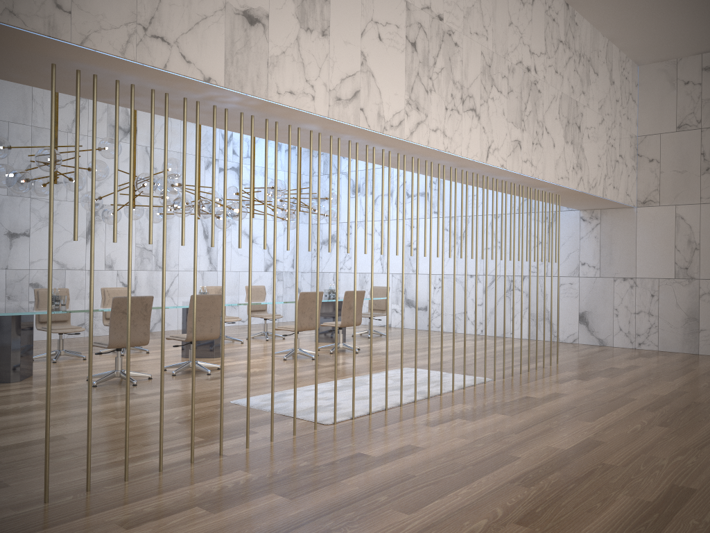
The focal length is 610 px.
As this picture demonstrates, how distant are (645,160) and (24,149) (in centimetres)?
1080

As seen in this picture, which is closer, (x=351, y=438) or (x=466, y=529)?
(x=466, y=529)

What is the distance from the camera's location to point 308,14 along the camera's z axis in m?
4.59

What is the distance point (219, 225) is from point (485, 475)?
18.9ft

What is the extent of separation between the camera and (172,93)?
4.17m

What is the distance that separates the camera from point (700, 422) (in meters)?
5.49

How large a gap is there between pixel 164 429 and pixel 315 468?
1.59m

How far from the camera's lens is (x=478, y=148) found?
6.55m

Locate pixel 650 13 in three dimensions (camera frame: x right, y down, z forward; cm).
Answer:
(418, -357, 869)

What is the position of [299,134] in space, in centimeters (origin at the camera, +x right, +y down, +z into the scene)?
(-44, -105, 490)

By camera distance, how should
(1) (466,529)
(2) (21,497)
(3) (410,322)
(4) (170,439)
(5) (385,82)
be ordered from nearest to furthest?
(1) (466,529)
(2) (21,497)
(4) (170,439)
(5) (385,82)
(3) (410,322)

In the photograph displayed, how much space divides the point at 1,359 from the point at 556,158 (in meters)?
7.18

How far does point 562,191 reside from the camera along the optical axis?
887 cm

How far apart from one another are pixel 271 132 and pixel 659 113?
26.8 ft

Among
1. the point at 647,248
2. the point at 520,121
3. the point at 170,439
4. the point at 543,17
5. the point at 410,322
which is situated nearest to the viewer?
the point at 170,439

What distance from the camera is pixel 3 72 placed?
12.4ft

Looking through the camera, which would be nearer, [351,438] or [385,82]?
[351,438]

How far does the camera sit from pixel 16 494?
3.55m

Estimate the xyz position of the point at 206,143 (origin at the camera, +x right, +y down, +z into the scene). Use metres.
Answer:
(-3.25, -2.71, 13.52)

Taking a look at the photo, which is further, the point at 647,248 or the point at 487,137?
the point at 647,248

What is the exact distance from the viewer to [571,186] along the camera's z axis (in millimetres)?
8550

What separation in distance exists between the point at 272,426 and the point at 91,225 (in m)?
2.04

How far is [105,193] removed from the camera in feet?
38.6
